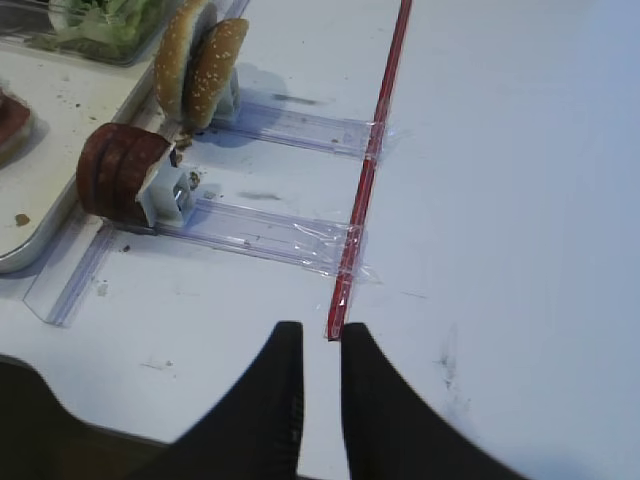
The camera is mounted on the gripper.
depth of the red strip located at (375,149)
I need it in m.
0.393 m.
Would you say point (476,105) or point (5,337) is farther from the camera?
Point (476,105).
Along the viewing direction, how far away is point (587,244)? I need it in m.
0.346 m.
